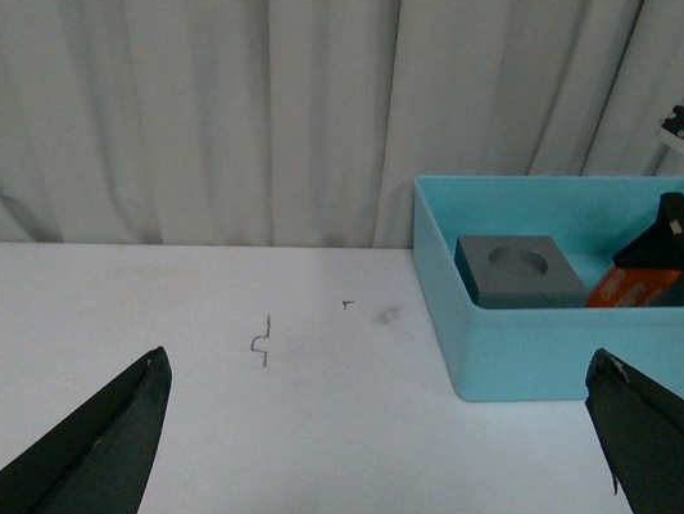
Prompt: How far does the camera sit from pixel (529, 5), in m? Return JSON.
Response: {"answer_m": 0.471}

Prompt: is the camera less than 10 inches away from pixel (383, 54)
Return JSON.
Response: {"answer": false}

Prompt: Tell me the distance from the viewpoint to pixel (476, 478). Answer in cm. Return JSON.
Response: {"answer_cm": 37.1}

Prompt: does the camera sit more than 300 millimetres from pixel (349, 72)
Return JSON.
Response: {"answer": true}

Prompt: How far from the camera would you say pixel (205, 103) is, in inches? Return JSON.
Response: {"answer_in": 19.8}

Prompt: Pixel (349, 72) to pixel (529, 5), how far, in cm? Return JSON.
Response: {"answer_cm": 17.5}

